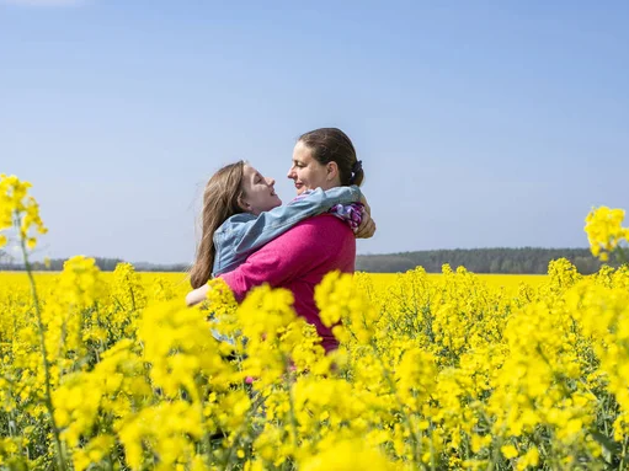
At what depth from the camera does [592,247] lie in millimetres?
2443

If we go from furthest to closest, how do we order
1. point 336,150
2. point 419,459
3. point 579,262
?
1. point 579,262
2. point 336,150
3. point 419,459

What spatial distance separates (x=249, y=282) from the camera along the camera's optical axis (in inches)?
156

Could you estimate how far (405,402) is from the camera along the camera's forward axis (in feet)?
8.22

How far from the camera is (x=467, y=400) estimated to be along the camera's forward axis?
14.8ft

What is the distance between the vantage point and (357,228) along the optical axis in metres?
4.25

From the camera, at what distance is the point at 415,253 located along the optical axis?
37.9m

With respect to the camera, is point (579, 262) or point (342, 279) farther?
point (579, 262)

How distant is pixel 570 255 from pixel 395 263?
6576mm

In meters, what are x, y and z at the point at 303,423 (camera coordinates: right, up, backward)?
(-0.04, -0.64, -2.53)

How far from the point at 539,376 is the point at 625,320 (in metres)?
0.31

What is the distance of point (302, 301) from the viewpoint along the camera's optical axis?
4171 millimetres

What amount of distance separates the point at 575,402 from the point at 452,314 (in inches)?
109

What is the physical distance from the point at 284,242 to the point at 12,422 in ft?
5.67

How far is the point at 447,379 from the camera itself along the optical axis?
2743 millimetres

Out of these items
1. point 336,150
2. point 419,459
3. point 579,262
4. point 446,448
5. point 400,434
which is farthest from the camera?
point 579,262

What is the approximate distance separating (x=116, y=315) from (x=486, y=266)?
26867 millimetres

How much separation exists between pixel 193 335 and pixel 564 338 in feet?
8.66

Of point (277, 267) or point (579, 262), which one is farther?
point (579, 262)

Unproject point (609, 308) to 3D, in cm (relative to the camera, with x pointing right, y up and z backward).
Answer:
(89, -22, -224)

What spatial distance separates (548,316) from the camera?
250cm

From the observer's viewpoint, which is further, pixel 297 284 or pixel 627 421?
pixel 297 284

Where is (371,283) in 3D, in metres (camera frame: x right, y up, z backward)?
(0.82, -0.69, -10.70)
